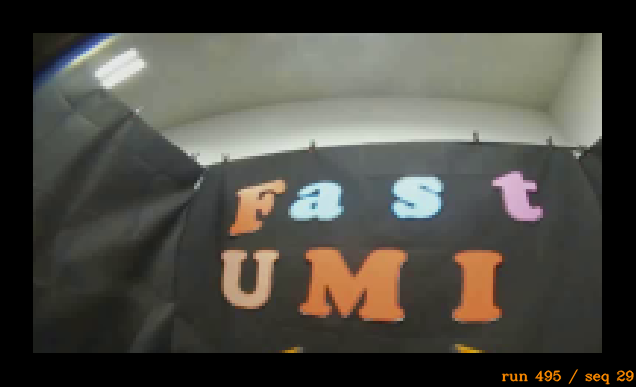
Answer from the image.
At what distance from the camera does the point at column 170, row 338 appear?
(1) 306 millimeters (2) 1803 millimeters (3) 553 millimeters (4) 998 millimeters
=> 4
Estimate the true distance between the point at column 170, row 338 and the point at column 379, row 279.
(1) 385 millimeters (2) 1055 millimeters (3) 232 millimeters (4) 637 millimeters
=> 2
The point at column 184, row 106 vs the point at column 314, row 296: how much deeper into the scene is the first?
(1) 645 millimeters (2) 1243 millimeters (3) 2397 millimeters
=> 2
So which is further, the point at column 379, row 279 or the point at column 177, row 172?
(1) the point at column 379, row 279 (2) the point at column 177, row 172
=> 2
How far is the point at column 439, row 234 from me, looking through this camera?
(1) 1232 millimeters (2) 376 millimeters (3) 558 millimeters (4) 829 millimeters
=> 4
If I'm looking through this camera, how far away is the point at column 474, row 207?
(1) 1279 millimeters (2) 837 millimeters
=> 2
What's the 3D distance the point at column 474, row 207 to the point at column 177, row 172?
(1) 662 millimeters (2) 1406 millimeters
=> 2
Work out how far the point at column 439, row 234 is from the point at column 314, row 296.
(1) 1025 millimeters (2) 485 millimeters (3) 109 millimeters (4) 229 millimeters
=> 2
